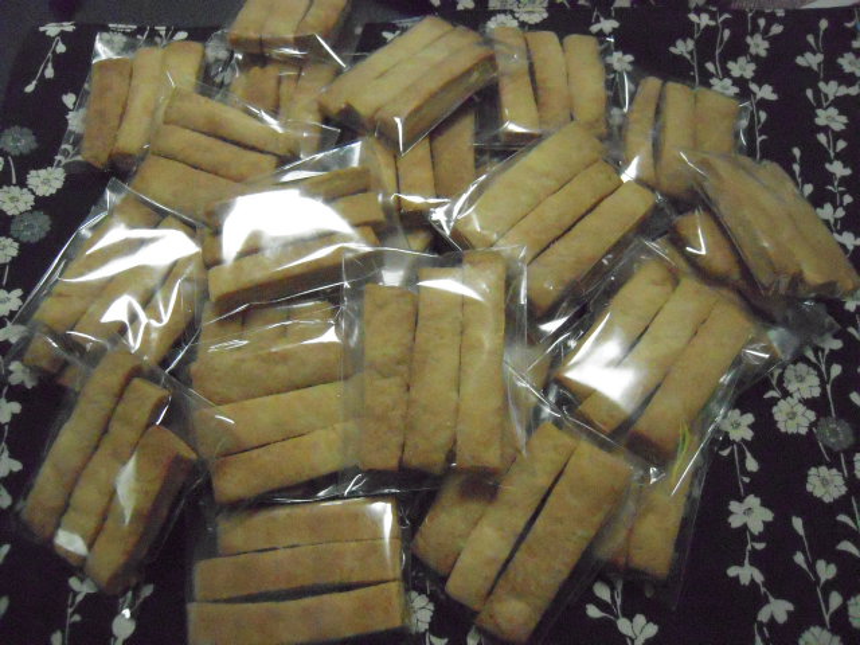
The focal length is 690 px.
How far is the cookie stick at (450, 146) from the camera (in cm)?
51.0
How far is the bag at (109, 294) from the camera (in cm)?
45.9
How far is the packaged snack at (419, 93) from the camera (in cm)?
51.4
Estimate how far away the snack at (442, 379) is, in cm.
40.2
